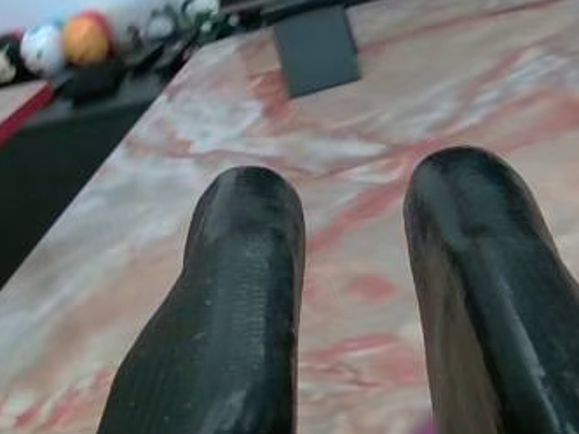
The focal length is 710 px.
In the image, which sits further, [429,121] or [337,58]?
[337,58]

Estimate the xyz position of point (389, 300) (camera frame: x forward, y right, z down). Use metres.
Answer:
(0.343, 0.047, 0.039)

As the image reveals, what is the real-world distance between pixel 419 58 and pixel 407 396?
1.255 feet

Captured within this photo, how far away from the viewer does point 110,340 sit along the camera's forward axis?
1.275ft

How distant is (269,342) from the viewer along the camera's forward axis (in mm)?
69

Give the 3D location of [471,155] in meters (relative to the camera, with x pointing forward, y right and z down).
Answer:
(0.103, 0.026, -0.009)

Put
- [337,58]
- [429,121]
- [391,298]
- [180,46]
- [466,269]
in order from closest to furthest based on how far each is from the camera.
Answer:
[466,269]
[391,298]
[429,121]
[337,58]
[180,46]

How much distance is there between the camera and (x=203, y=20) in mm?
1526

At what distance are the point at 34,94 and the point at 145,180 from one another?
430mm

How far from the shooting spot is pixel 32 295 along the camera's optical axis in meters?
0.46

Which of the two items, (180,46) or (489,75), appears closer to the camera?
(489,75)

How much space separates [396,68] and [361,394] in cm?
36.6

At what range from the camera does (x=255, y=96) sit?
649 millimetres

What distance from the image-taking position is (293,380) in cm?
6.9

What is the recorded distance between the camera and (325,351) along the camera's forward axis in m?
0.33

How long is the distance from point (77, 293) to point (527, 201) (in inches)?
15.31

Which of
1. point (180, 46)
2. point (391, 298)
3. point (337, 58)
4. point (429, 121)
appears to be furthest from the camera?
point (180, 46)

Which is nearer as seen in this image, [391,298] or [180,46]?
[391,298]

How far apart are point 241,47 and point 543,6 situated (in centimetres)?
33.9

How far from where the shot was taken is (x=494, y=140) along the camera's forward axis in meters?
0.44

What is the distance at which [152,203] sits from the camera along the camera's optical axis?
1.706 ft

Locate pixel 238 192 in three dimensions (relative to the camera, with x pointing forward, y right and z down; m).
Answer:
(0.099, -0.007, -0.003)

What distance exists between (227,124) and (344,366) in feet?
1.11
